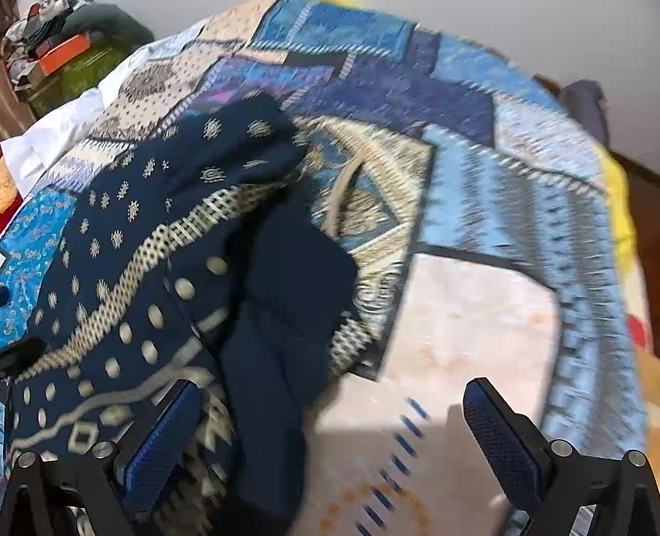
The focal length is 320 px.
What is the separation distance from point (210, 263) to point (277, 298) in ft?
0.120

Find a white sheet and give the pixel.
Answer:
[55, 142]

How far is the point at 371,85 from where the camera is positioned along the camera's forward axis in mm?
296

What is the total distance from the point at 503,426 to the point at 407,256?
0.394 feet

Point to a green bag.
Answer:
(86, 69)

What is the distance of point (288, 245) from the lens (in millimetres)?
164

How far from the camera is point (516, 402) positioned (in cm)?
12.8

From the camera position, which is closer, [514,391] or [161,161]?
[514,391]

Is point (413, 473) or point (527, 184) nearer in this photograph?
point (413, 473)

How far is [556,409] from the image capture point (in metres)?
0.120

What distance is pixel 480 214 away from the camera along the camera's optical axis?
0.620 ft

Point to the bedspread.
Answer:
(473, 322)

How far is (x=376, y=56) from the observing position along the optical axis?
396mm

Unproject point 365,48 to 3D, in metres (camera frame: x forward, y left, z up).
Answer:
(0.401, -0.054, 0.339)

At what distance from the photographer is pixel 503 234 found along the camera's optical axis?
178 mm

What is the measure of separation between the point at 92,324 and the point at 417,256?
189 millimetres

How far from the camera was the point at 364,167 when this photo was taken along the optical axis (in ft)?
0.681

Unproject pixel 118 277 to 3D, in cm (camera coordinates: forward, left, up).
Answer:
(13.8, 11.0, -0.3)

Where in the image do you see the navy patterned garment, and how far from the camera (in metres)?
(205, 302), 0.130 metres

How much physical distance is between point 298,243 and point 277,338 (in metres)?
0.052

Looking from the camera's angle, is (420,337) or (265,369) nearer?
(265,369)
